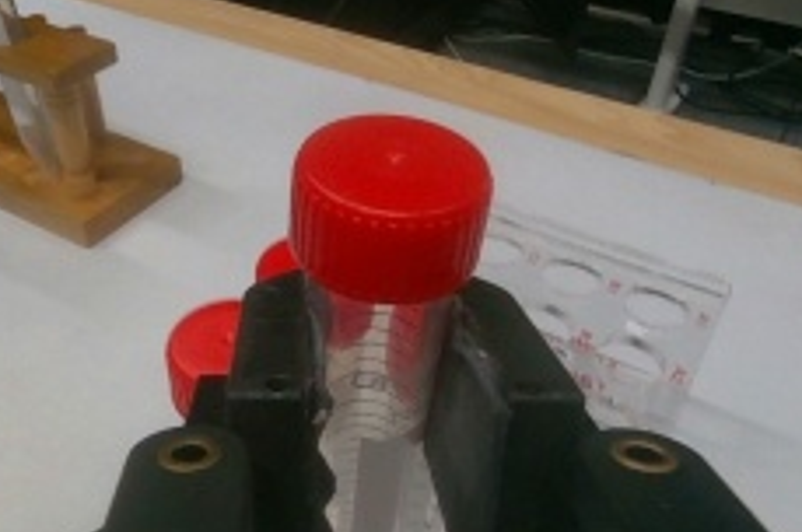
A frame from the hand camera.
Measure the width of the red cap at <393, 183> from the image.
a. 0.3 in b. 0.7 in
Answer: b. 0.7 in
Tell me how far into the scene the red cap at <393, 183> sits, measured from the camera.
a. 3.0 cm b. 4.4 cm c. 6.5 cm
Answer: c. 6.5 cm
